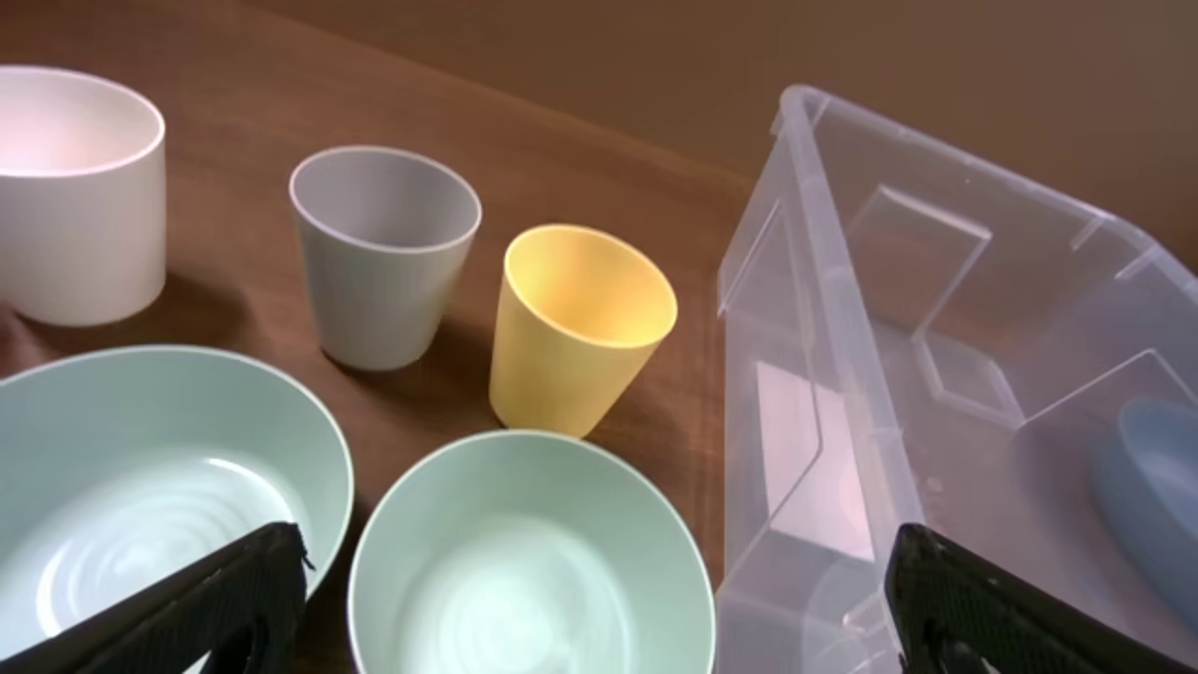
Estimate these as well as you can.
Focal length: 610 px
A ruler laid along the grey cup near (388, 212) would read about 99 millimetres.
In reality, the grey cup near (388, 212) is 69 millimetres wide.
The 3D distance between the grey cup near (388, 212) and the yellow cup near (588, 306) comes to 107 millimetres.
